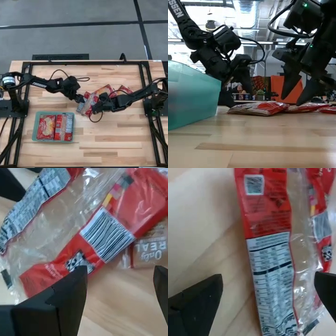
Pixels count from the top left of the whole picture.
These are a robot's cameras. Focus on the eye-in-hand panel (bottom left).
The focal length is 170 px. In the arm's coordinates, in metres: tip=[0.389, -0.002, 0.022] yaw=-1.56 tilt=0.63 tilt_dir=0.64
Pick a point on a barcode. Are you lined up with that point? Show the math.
Barcode: pixel (103, 232)
Where the gripper would land if it went straight down: (134, 273)
Gap right in the picture ≈ -0.018 m
Gap up in the picture ≈ 0.031 m
Picture right, in the arm's axes = (cos(yaw), sin(yaw)) = (cos(-1.56), sin(-1.56)) = (0.011, -1.000)
Picture up, in the arm's axes = (-sin(yaw), cos(yaw)) = (1.000, 0.011)
Move = gap right * picture right + gap up * picture up = -0.018 * (0.011, -1.000) + 0.031 * (1.000, 0.011) = (0.031, 0.018) m
Target = tip + move = (0.389, -0.002) + (0.031, 0.018) = (0.420, 0.016) m
Length of the move = sqrt(0.031^2 + 0.018^2) = 0.036 m
Lined up (within 0.02 m)? 0.036 >= 0.02, so no
